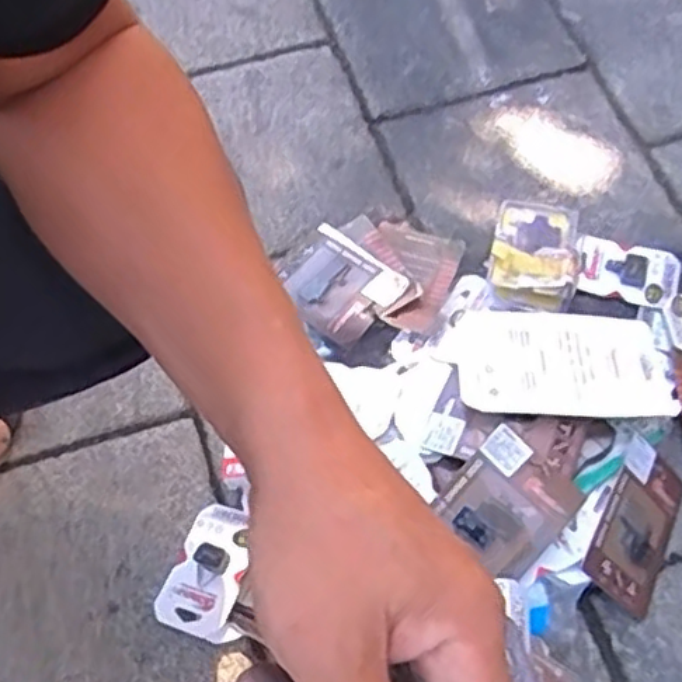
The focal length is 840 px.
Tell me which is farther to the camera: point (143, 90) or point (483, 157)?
point (483, 157)

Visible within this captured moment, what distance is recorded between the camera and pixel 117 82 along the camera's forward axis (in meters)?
0.358

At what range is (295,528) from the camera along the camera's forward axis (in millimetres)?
283

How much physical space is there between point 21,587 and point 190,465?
0.160 meters

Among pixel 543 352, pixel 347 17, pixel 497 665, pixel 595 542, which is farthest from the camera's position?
pixel 347 17

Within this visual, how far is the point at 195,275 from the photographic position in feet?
1.079

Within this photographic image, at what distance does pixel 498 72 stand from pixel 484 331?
332 mm

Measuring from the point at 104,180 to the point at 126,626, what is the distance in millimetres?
416

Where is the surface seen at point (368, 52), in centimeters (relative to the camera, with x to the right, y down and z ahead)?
(2.9, -31.0, 89.8)

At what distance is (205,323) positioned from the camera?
1.060 feet

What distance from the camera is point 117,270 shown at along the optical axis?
0.352 meters

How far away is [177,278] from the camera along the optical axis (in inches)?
13.04

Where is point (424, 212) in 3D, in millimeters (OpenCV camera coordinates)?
(81, -124, 808)

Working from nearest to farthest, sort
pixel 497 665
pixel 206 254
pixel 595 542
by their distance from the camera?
pixel 497 665, pixel 206 254, pixel 595 542

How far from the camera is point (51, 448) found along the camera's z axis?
0.709m

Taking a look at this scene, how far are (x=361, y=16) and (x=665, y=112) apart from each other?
1.124 feet

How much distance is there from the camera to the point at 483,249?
779mm

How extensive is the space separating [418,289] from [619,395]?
7.43 inches

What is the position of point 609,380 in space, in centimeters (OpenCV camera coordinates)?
(21.4, 3.2, 66.9)

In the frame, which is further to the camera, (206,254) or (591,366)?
(591,366)

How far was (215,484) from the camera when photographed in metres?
0.690

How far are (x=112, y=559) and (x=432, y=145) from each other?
49.6 cm

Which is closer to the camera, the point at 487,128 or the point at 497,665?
the point at 497,665
